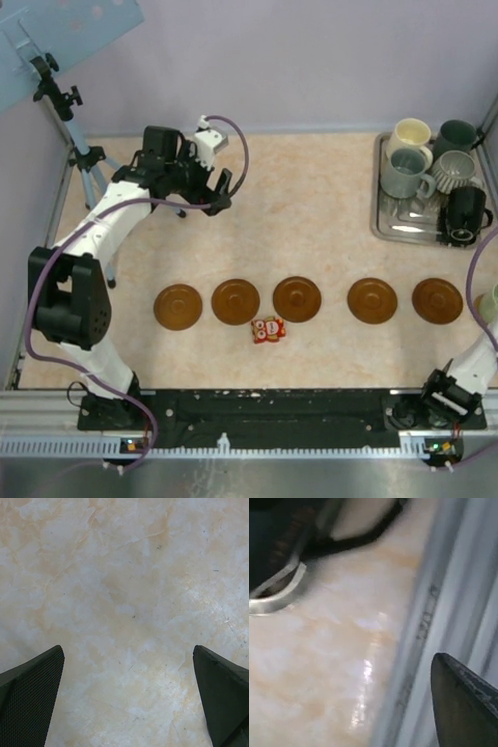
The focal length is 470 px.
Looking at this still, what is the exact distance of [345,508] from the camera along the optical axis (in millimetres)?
267

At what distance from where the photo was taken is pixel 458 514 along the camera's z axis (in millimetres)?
277

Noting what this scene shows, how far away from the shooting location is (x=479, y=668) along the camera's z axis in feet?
1.077

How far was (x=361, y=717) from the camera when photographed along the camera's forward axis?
309mm

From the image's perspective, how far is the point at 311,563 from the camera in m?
0.275

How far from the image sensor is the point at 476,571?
0.306 meters

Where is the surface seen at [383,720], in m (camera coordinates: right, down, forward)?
(0.006, 0.064, 0.310)

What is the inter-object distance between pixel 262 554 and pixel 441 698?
129 millimetres

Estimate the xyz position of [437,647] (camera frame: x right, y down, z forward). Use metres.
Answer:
(0.042, 0.016, 0.311)

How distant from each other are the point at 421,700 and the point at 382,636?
60 mm

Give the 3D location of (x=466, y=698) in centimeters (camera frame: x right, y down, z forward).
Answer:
(2.1, 1.7, 10.8)

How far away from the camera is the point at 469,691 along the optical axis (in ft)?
0.357

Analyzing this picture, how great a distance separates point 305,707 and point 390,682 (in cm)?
5.8

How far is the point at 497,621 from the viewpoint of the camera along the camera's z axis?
1.068 ft

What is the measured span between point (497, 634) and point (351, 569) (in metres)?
0.115

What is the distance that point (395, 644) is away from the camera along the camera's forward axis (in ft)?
0.961
